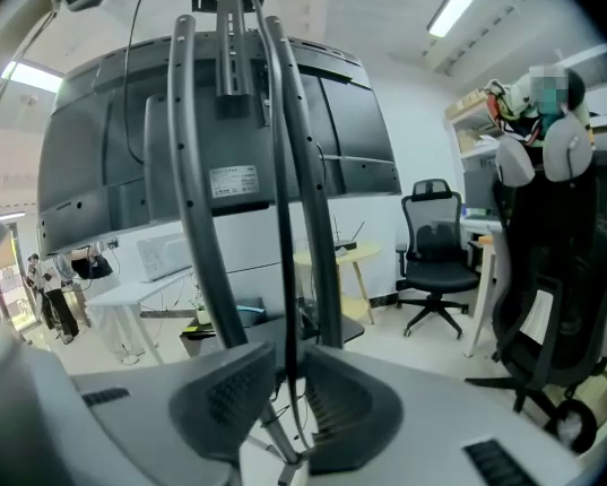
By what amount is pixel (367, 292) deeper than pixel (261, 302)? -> It's 0.442 meters deeper.
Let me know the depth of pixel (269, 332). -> 0.498 meters.
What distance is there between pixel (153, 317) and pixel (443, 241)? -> The distance is about 3.321 meters.
